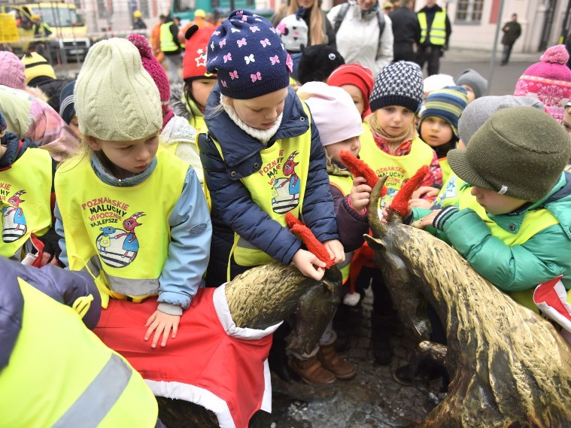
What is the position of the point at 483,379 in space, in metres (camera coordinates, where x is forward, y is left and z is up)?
(1.47, -0.63, -0.53)

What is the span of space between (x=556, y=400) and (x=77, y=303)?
60.5 inches

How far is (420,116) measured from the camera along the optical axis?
3.24 metres

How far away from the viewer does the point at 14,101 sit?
2.54m

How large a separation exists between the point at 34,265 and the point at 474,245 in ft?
6.27

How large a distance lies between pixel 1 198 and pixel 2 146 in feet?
0.79

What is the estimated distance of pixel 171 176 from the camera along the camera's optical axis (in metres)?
1.75

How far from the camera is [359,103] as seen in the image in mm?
3041

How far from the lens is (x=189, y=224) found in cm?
178

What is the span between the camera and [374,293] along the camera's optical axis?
2737 millimetres

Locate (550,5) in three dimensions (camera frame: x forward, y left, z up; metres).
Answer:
(17.35, -10.00, 7.87)

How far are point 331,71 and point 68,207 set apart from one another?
2.25 m

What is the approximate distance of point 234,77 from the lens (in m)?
1.63

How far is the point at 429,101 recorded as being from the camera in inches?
122

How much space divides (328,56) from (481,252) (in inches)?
87.3

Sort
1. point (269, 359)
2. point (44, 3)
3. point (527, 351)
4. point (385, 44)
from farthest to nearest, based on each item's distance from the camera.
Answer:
1. point (44, 3)
2. point (385, 44)
3. point (269, 359)
4. point (527, 351)

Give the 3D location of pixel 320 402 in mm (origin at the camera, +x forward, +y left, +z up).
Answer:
(2352, -181, -969)

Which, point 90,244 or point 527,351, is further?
point 90,244

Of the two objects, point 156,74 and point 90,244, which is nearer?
point 90,244

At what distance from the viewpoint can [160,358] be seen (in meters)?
1.69

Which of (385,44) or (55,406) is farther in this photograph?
(385,44)

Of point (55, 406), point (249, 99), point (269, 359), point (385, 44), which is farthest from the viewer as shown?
point (385, 44)

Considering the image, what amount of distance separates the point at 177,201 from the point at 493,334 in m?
1.20
